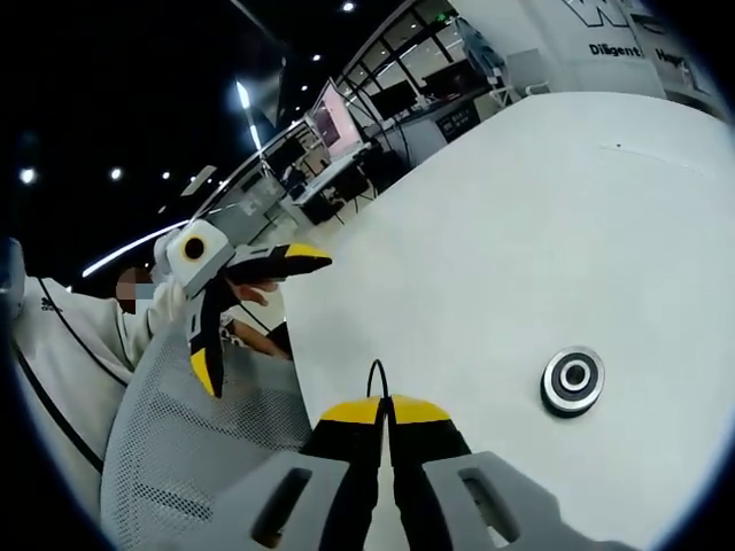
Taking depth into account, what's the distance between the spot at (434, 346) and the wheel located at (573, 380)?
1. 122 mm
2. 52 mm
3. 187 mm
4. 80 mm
1. 122 mm
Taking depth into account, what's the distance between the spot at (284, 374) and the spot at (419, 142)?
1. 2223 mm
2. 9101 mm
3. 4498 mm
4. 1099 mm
1. 2223 mm
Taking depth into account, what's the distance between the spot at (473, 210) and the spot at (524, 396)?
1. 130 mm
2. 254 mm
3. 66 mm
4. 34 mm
2. 254 mm
